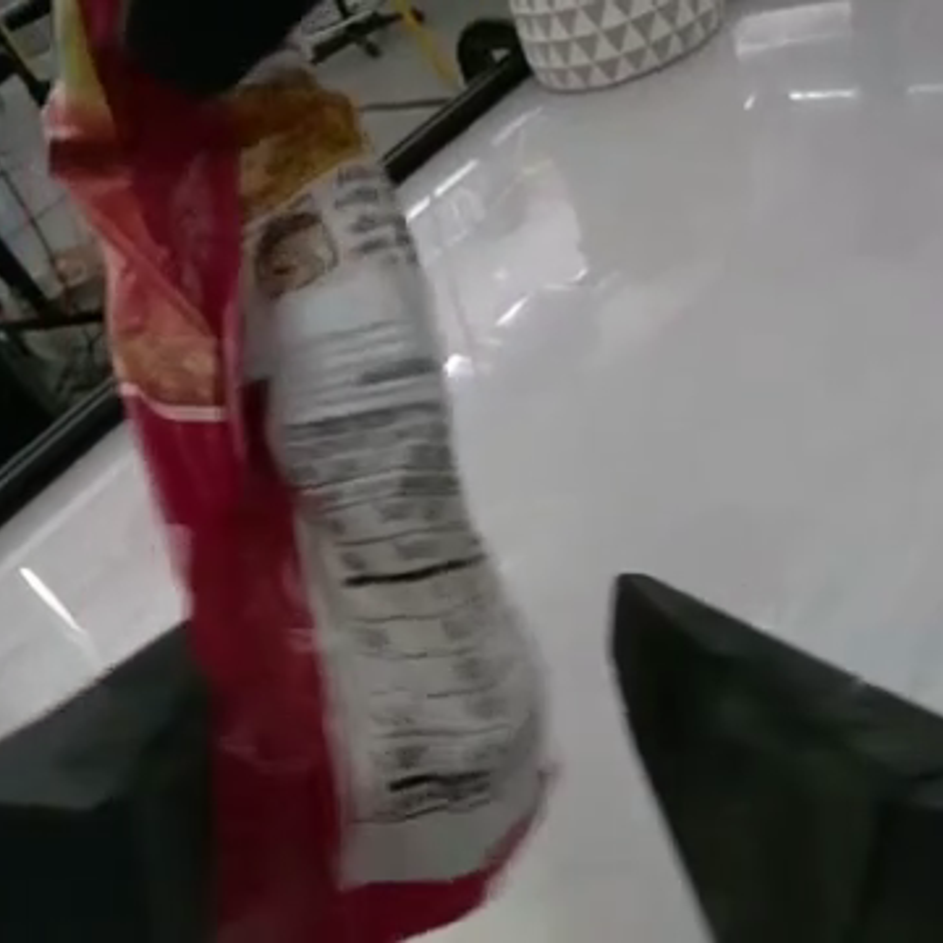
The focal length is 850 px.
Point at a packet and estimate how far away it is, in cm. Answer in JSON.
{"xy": [360, 650], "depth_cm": 8.8}
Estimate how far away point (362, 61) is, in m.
4.381
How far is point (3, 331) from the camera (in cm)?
299.5
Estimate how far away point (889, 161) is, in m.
0.360
